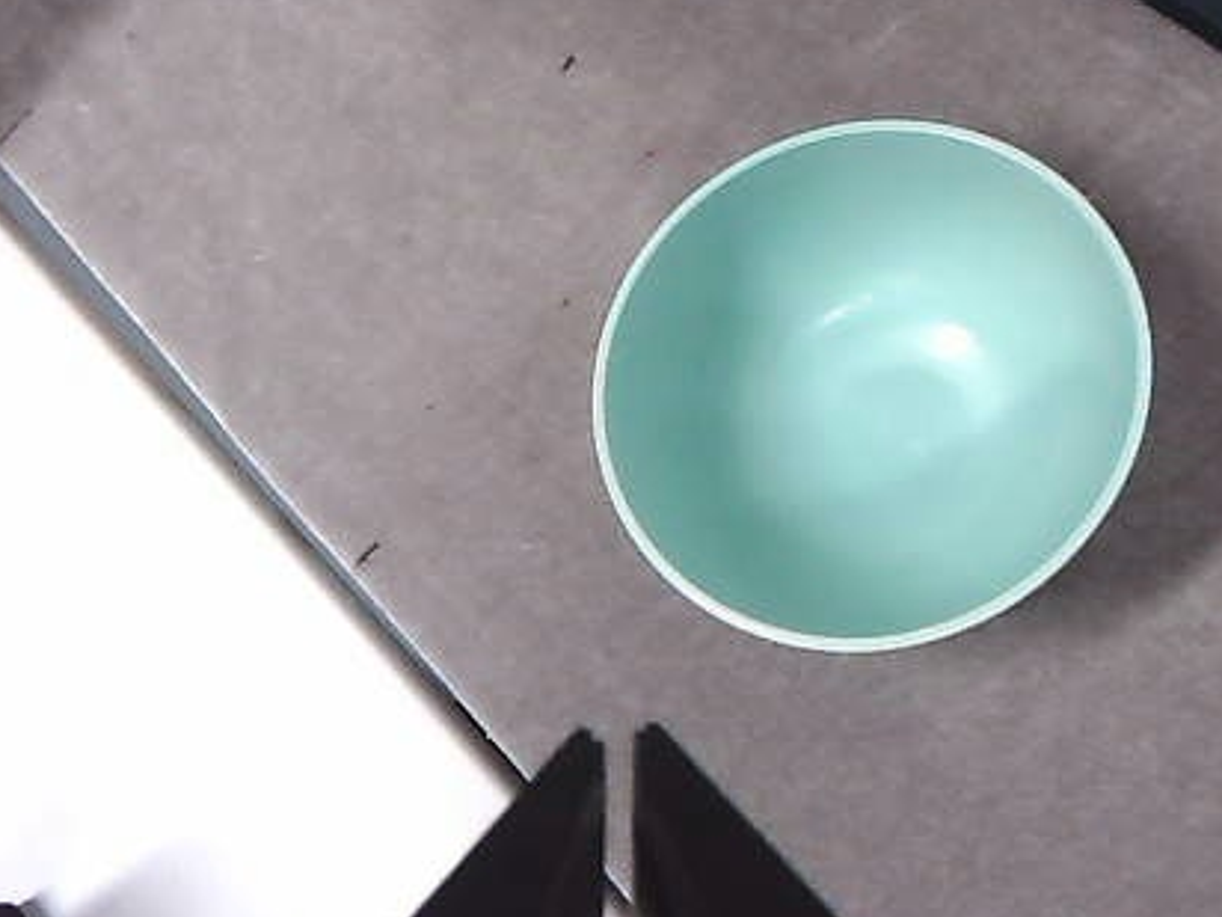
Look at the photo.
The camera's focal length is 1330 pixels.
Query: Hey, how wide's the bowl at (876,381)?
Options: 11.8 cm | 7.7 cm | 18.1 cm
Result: 11.8 cm
